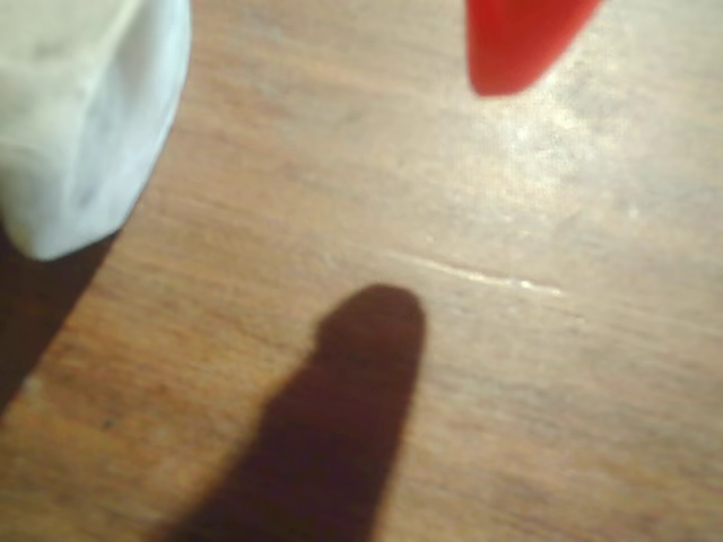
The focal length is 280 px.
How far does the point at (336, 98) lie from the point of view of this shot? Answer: Maybe 6.4 cm.
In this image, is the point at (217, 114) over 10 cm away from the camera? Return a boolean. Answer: false
